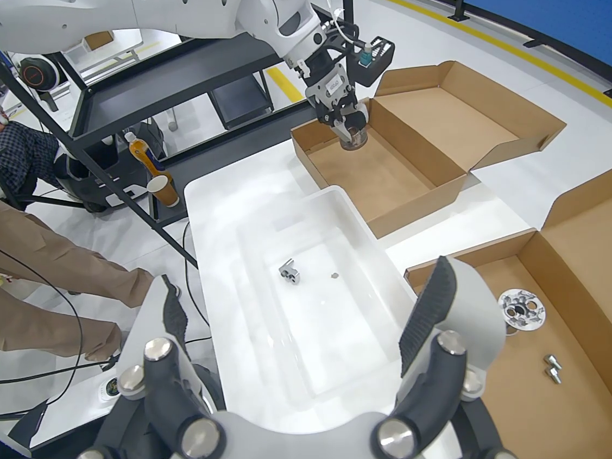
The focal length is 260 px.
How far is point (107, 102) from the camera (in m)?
0.75
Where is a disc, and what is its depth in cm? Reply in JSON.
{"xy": [521, 310], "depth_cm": 33.1}
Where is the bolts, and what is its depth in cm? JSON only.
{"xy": [553, 370], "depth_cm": 33.1}
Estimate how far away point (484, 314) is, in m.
0.08
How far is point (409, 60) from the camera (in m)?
1.76
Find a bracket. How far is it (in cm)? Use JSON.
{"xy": [291, 272], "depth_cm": 46.1}
